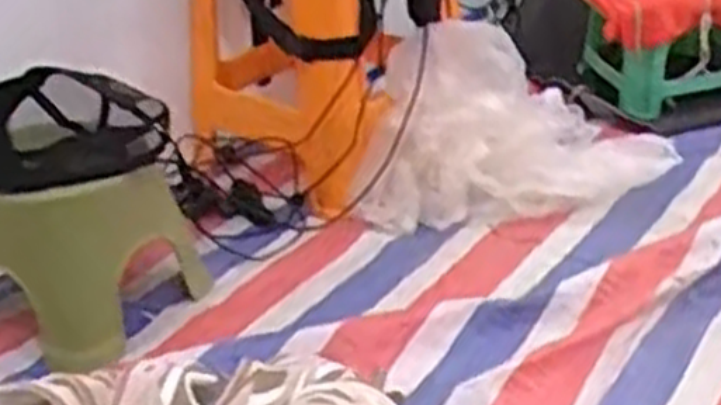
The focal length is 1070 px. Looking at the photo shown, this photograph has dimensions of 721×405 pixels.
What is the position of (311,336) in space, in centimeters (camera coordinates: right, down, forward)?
(-6.4, 17.4, 140.3)

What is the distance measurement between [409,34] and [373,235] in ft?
1.13

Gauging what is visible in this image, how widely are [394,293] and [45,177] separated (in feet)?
1.75

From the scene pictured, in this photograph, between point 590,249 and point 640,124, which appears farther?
point 640,124

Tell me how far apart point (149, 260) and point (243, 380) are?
21.44 inches

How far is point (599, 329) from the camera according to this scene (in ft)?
4.54

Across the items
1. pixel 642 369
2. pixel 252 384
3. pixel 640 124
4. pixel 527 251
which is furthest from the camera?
pixel 640 124

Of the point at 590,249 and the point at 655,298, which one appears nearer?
the point at 655,298

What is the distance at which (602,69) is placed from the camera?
2068 mm

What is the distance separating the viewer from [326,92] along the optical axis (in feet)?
5.56

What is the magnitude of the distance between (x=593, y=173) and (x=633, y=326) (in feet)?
1.21

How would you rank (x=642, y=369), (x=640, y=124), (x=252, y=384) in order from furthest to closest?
(x=640, y=124) → (x=642, y=369) → (x=252, y=384)

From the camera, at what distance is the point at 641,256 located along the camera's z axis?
1.49 m

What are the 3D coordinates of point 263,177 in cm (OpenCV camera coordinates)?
(-17.0, -4.3, 188.6)

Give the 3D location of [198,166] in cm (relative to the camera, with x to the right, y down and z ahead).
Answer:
(-27.3, -6.1, 181.2)

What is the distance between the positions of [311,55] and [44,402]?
2.412ft

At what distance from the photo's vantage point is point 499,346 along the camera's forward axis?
1375 millimetres

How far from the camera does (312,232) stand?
1736 millimetres

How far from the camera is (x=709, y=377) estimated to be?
129.6cm

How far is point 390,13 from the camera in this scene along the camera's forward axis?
1.66 m

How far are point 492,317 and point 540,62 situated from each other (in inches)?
48.06

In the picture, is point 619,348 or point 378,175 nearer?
point 619,348

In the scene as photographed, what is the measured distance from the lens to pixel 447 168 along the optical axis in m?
1.69
